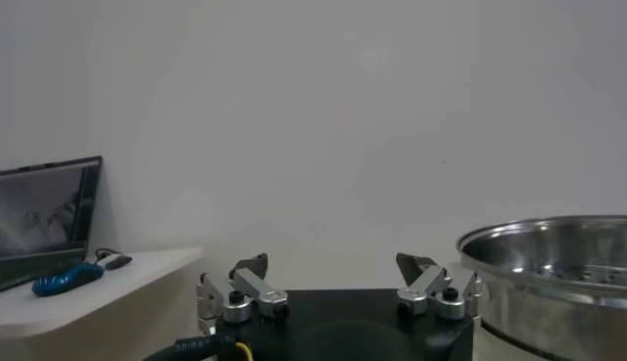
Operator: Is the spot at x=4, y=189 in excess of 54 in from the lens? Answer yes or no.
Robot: no
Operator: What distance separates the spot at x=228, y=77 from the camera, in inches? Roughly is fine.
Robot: 27 in
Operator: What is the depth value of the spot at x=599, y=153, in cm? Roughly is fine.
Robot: 59 cm
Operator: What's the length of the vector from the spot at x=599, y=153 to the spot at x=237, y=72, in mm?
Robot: 728 mm
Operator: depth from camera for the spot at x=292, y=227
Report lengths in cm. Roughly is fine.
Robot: 69 cm
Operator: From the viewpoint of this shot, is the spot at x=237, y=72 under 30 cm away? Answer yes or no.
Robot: no
